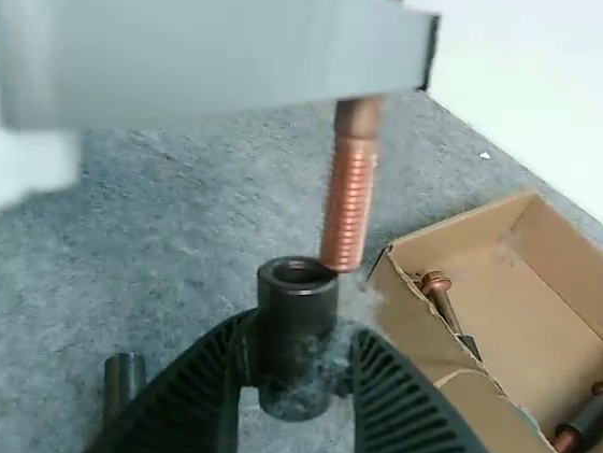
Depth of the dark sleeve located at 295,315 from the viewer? The dark sleeve located at 295,315 sits 3.9 inches from the camera.
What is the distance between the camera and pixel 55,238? From where the picture was taken, pixel 55,238 is about 11.2 inches away.
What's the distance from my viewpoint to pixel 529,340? From the lens, pixel 529,340 is about 12.7 inches away.
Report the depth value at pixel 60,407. The depth of pixel 60,407 is 8.9 inches.
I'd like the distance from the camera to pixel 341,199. From the lens, pixel 341,199 is about 4.4 inches away.
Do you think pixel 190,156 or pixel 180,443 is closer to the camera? Weighing pixel 190,156 against pixel 180,443 for camera distance, the nearer is pixel 180,443.
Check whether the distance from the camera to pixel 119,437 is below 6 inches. Yes.
